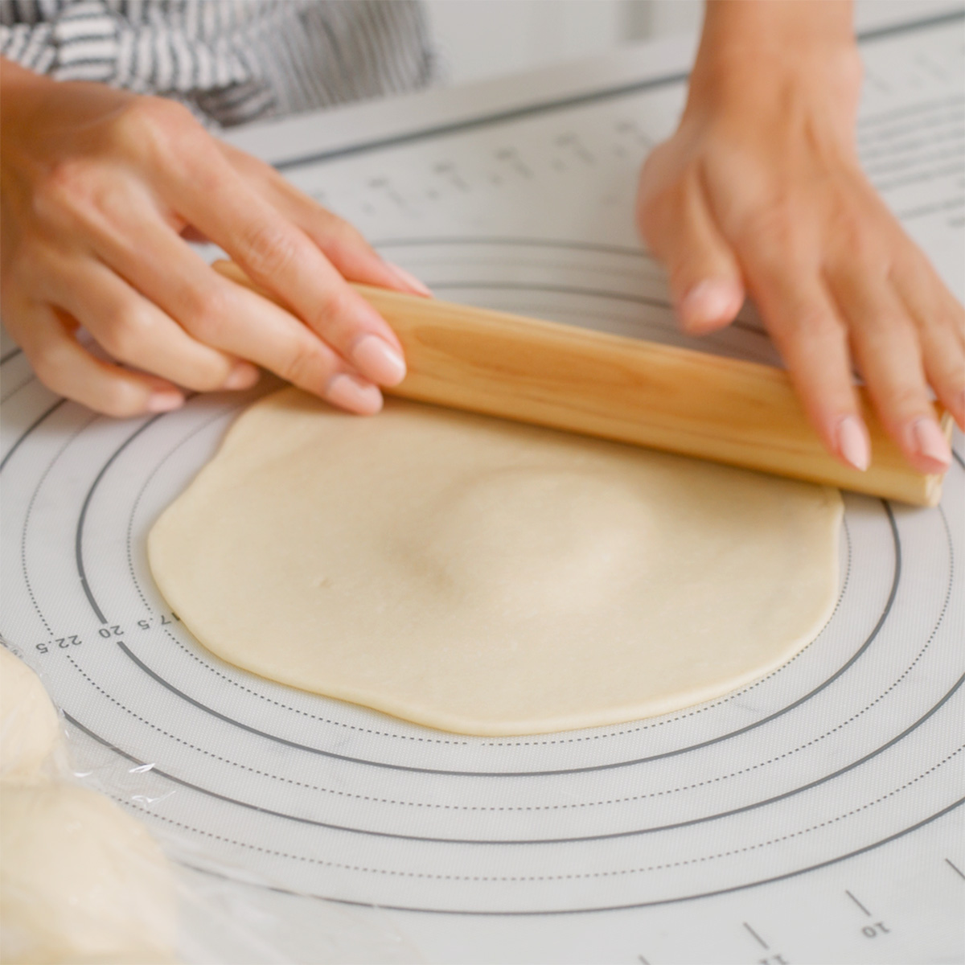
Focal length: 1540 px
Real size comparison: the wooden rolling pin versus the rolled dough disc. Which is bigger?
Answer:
wooden rolling pin
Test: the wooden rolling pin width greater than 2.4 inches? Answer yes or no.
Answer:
No.
